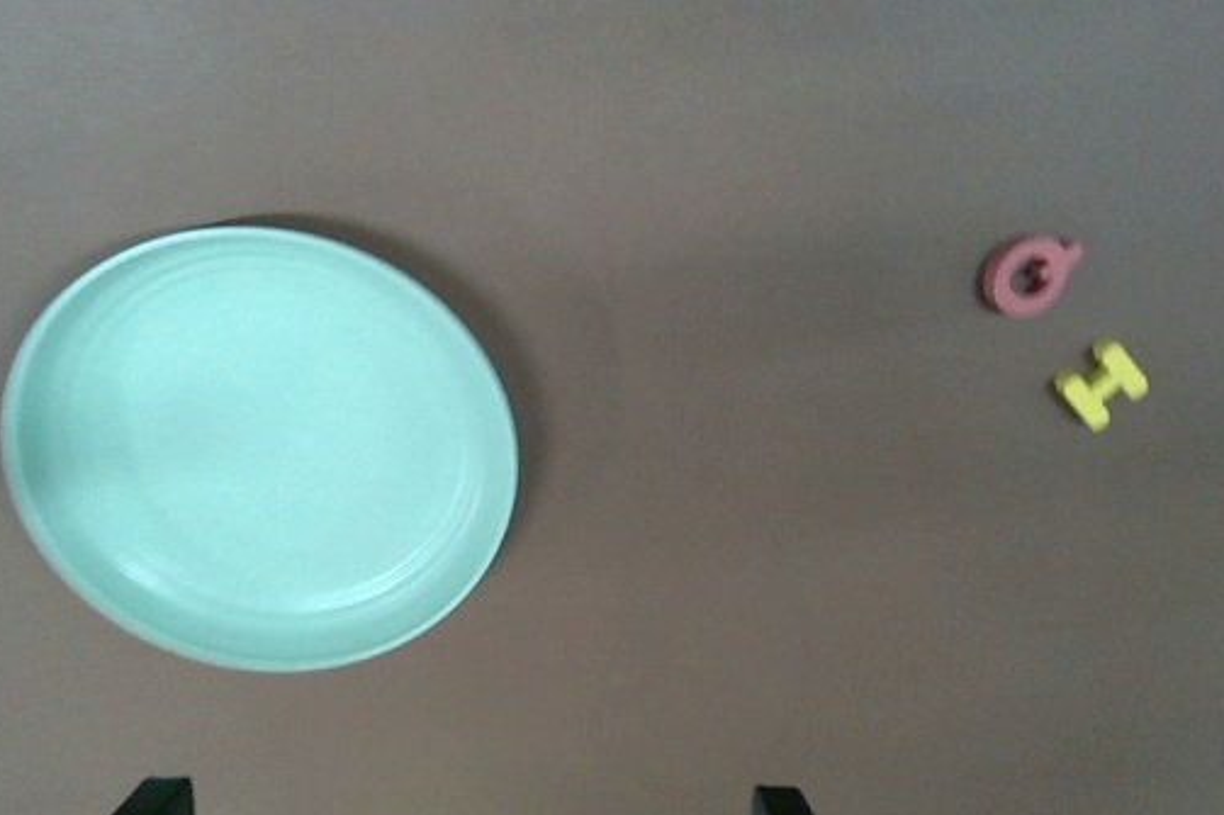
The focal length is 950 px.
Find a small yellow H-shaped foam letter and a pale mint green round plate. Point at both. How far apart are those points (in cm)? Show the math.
Small yellow H-shaped foam letter: pixel (1088, 392), depth ≈ 41.9 cm
Pale mint green round plate: pixel (261, 446), depth ≈ 39.6 cm
Offset across the image ≈ 36.3 cm
Depth offset = 41.9 − 39.6 = 2.3 cm
Distance = √(offset across the image² + depth offset²) = √(36.3² + 2.3²) = 36.4 cm
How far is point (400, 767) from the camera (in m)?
0.494
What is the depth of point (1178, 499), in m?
0.460
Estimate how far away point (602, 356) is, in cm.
39.5
